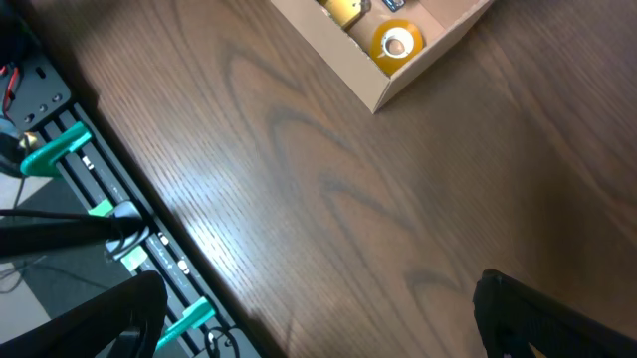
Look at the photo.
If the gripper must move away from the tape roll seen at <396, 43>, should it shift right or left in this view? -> left
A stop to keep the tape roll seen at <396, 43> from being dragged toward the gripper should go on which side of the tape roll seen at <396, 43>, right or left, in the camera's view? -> left
